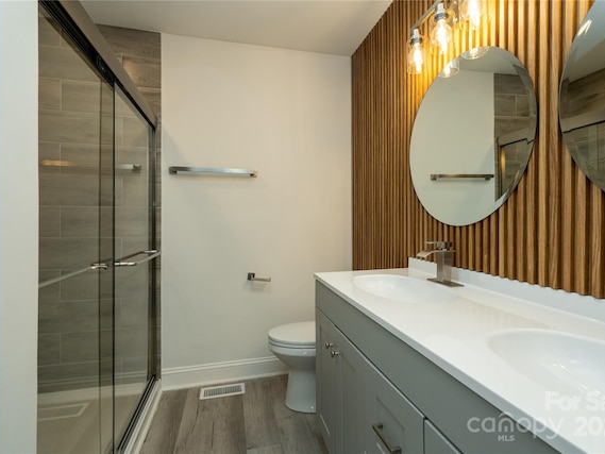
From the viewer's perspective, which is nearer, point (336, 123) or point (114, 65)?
point (114, 65)

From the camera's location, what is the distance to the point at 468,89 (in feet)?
4.25

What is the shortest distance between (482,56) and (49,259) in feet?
5.93

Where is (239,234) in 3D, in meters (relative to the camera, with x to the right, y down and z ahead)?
(-0.46, 0.06, 2.30)

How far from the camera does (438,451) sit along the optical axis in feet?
2.04

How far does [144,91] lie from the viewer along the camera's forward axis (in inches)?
84.4

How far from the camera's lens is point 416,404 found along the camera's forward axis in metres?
0.71

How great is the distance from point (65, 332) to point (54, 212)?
1.63 ft

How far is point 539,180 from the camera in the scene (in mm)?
948

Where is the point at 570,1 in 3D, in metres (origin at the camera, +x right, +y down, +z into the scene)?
(0.76, -0.64, 0.84)

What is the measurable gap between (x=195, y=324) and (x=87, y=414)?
90cm

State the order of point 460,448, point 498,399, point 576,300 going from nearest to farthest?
point 498,399, point 460,448, point 576,300

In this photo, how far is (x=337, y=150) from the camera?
2461 millimetres

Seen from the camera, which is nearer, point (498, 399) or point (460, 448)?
point (498, 399)

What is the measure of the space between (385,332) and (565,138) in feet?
2.51

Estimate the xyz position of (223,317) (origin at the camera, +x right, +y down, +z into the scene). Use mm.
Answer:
(-573, 664, 2279)

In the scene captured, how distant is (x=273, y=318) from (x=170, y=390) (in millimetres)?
834

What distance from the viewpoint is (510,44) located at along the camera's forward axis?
105 centimetres

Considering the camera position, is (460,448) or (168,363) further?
(168,363)

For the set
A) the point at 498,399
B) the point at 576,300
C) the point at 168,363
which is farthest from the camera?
the point at 168,363

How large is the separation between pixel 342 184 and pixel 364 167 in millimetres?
263

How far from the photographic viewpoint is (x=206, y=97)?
88.2 inches

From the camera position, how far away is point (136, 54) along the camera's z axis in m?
2.14
